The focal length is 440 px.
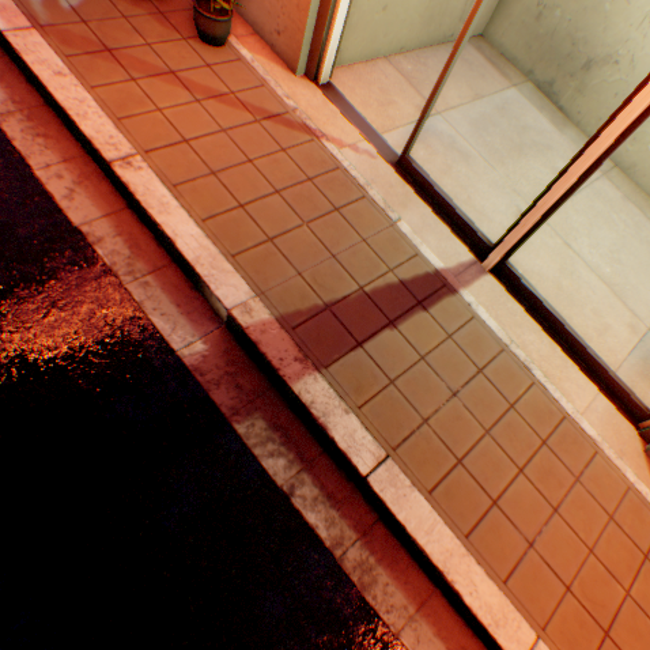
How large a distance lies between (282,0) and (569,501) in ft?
15.2

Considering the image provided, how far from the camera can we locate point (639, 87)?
8.26 feet

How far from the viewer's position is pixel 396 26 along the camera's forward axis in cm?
470

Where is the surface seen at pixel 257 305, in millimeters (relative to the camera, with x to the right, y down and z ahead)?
(-442, -118, 2983)

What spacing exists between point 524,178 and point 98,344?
426 cm

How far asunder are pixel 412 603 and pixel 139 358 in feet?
7.43

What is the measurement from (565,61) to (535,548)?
5423mm

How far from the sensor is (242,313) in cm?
292

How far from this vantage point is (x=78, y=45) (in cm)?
374

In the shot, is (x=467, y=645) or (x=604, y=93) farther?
(x=604, y=93)

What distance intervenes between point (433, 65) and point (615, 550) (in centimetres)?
511

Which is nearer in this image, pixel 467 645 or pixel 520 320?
pixel 467 645

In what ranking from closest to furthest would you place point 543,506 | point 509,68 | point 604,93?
point 543,506 < point 604,93 < point 509,68

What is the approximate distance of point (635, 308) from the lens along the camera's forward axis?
13.4ft

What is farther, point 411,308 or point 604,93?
point 604,93

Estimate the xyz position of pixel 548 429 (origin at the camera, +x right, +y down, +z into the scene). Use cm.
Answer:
(168, 78, 310)

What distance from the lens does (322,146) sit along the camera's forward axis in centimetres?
396

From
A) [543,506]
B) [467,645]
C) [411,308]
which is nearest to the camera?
[467,645]

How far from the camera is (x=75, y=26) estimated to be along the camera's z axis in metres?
3.84

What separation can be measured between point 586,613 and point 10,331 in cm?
393

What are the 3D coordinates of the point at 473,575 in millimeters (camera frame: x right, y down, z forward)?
(898, 1511, 2425)

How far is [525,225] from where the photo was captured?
330cm

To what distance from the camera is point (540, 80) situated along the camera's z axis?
218 inches
